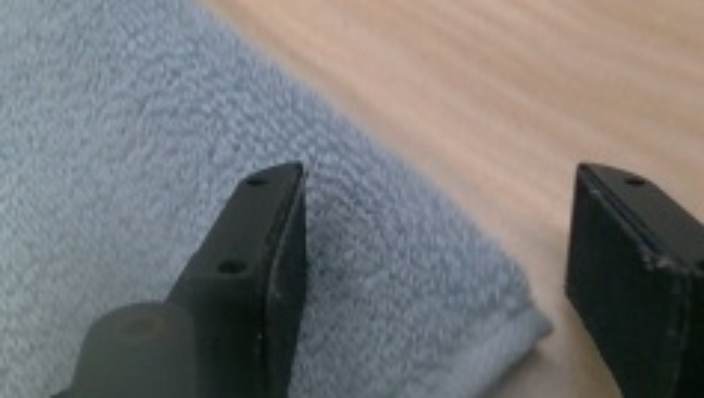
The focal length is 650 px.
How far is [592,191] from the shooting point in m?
0.09

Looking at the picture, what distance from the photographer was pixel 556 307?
3.81 inches

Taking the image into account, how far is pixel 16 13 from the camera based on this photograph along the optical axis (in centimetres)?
16.6

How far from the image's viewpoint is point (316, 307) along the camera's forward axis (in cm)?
9.9

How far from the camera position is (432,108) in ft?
0.45

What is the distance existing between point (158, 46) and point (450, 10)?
0.07 meters

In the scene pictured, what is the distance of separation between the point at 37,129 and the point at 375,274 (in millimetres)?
87

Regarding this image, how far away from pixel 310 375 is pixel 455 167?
0.05m

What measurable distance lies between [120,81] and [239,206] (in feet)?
0.23

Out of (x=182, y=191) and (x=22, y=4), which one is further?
(x=22, y=4)

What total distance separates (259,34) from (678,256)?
0.372 ft

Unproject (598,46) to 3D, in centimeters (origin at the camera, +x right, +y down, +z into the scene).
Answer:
(5.3, -3.3, 13.5)

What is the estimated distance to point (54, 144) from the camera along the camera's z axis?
0.14 metres

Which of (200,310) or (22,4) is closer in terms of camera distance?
(200,310)

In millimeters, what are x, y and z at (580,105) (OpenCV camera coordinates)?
(47, -19, 130)

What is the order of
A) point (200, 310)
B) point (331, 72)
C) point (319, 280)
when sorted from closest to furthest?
point (200, 310) → point (319, 280) → point (331, 72)

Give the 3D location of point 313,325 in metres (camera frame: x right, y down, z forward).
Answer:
(-0.006, 0.019, 0.098)

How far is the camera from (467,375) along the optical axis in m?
0.09

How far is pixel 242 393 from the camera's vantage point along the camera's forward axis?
7.3cm

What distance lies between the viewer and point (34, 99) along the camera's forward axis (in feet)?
0.48

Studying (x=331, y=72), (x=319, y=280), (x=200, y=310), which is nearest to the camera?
(x=200, y=310)

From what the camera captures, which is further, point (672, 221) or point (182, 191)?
point (182, 191)

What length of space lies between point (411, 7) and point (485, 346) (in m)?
0.09
